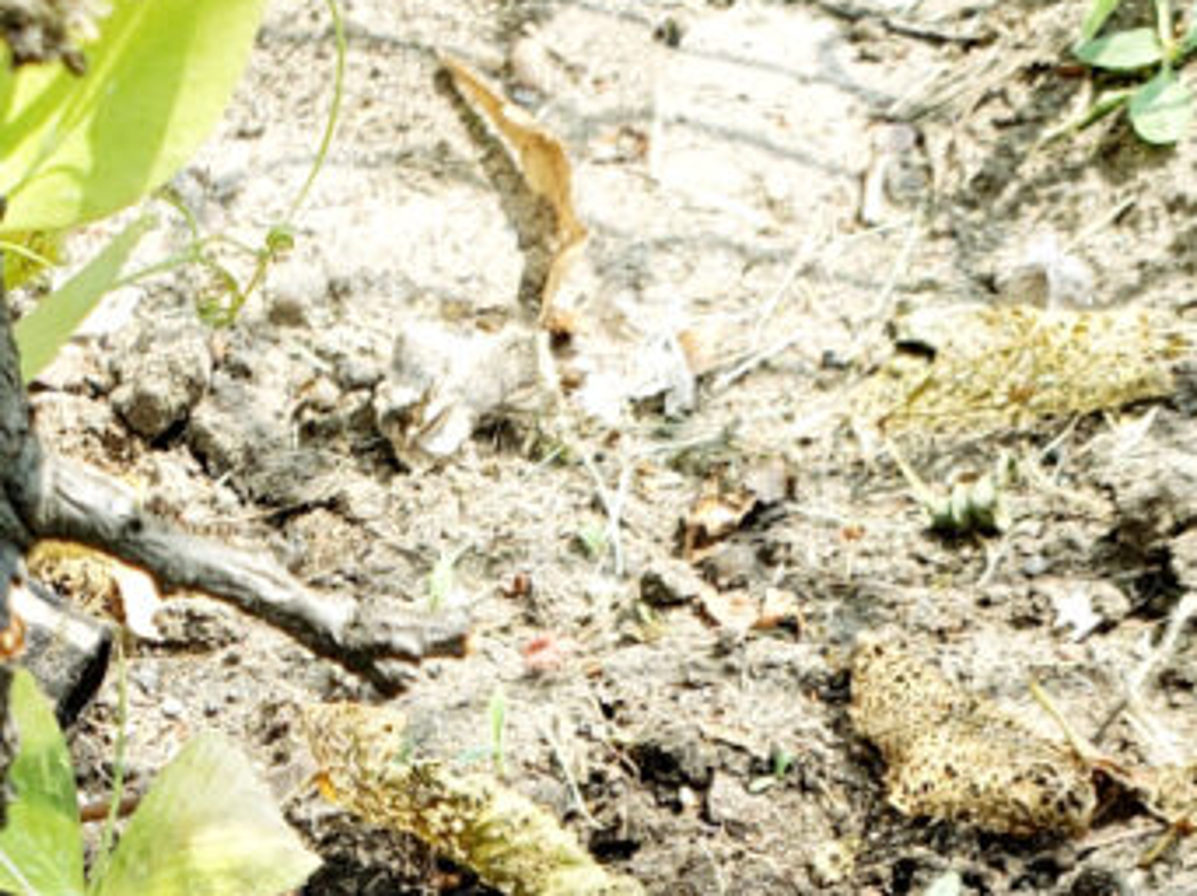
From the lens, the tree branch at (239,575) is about 12 in away.
